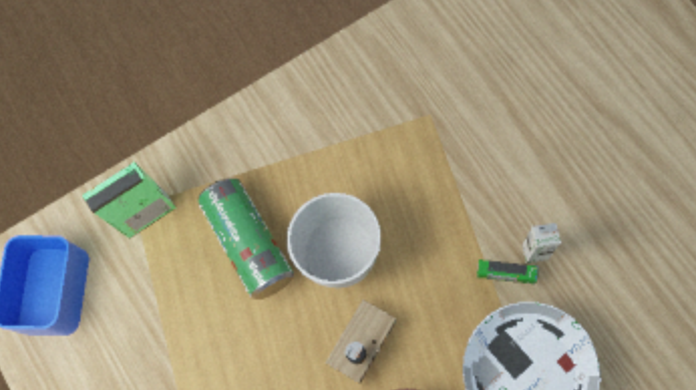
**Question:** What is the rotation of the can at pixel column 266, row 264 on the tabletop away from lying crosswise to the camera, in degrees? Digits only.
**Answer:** 60

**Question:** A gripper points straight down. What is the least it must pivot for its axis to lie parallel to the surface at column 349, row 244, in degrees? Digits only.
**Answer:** 90

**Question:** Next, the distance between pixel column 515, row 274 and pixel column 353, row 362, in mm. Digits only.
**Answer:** 202

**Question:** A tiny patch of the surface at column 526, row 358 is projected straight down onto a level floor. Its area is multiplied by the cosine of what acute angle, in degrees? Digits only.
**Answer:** 0

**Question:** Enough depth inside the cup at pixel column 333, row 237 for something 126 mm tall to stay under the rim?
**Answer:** nope

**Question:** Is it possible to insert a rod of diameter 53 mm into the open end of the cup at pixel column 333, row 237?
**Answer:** yep

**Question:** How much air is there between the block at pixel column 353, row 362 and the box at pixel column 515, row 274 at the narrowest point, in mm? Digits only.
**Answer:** 102

